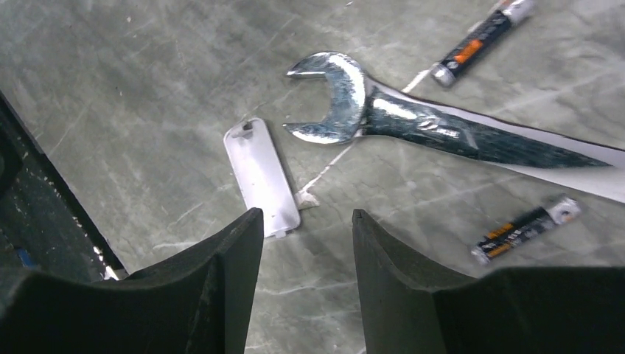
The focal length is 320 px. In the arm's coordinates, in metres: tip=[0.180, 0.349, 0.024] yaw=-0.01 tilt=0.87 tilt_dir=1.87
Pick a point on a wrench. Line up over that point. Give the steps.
Wrench: pixel (371, 110)
Going straight down, the gripper lands at: (316, 211)
Error right in the image ≈ 0.030 m
Error up in the image ≈ 0.047 m
Image right, in the arm's axes = (cos(yaw), sin(yaw)) = (cos(-0.01), sin(-0.01)) = (1.000, -0.010)
Image up, in the arm's axes = (-sin(yaw), cos(yaw)) = (0.010, 1.000)
Move = error right × image right + error up × image up = 0.030 × (1.000, -0.010) + 0.047 × (0.010, 1.000) = (0.030, 0.047) m
Goal = tip + move = (0.180, 0.349) + (0.030, 0.047) = (0.210, 0.396) m
Distance to move = √(0.030² + 0.047²) = 0.056 m
Already lined up (within 0.02 m)? 0.056 ≥ 0.02, so no
